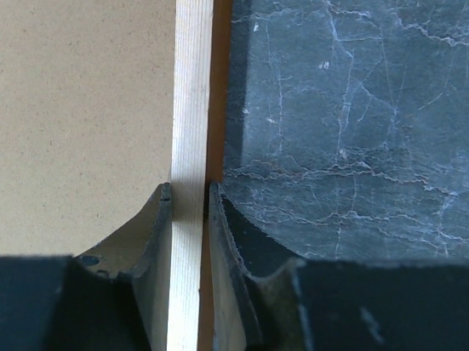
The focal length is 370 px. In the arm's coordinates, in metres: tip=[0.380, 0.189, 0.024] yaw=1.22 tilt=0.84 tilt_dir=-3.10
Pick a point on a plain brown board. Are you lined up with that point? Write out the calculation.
Plain brown board: pixel (4, 66)
Spot straight below the gripper: (191, 190)
Offset right in the image ~ -0.106 m
Offset up in the image ~ 0.055 m
Image right, in the arm's axes = (cos(yaw), sin(yaw)) = (cos(1.22), sin(1.22)) = (0.344, 0.939)
Image up, in the arm's axes = (-sin(yaw), cos(yaw)) = (-0.939, 0.344)
Move = offset right * image right + offset up * image up = -0.106 * (0.344, 0.939) + 0.055 * (-0.939, 0.344) = (-0.088, -0.081) m
Target = tip + move = (0.380, 0.189) + (-0.088, -0.081) = (0.292, 0.108) m
Length of the move = sqrt((-0.088)**2 + (-0.081)**2) = 0.120 m
Lined up (within 0.02 m)? 0.120 >= 0.02, so no
